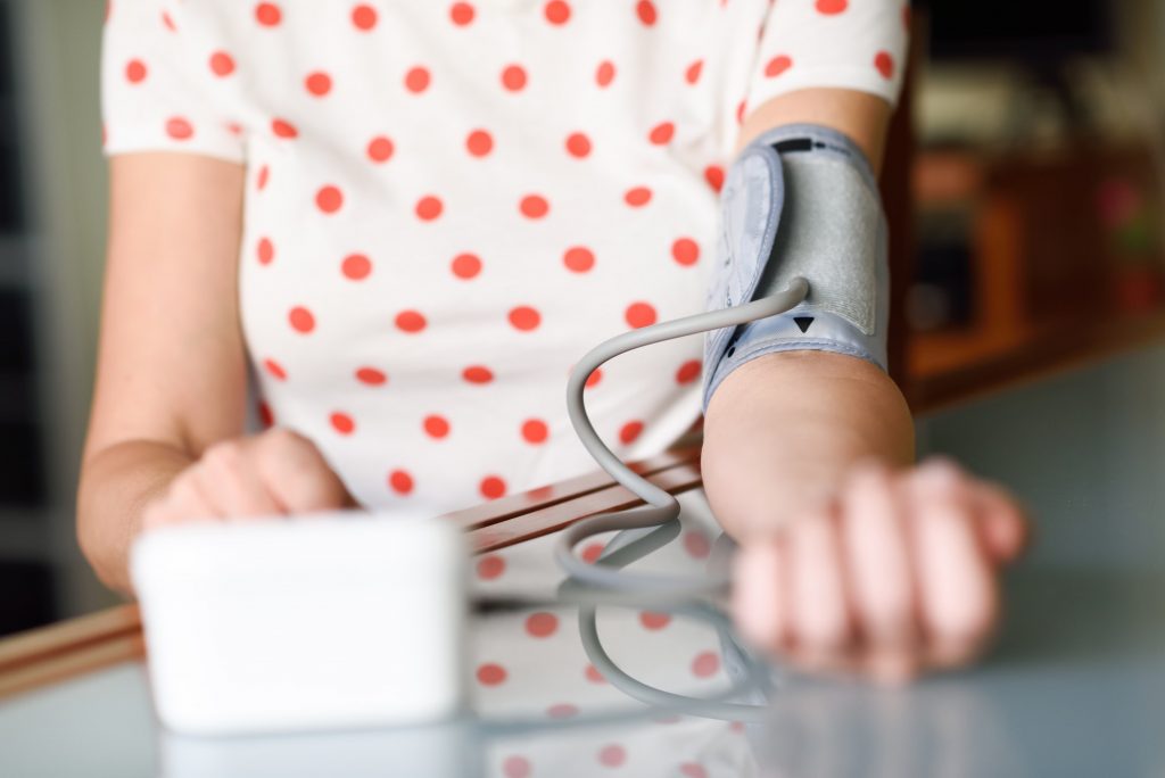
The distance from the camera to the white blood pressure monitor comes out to 75 cm.
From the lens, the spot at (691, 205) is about 146 cm away.
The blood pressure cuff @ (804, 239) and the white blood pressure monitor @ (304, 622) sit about 50 cm from each other.
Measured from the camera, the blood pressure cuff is 116 cm away.
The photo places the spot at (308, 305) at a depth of 146 cm.
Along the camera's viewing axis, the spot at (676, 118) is 149 cm out.
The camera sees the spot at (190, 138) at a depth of 151 cm.
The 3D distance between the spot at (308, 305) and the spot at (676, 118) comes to 31 cm.
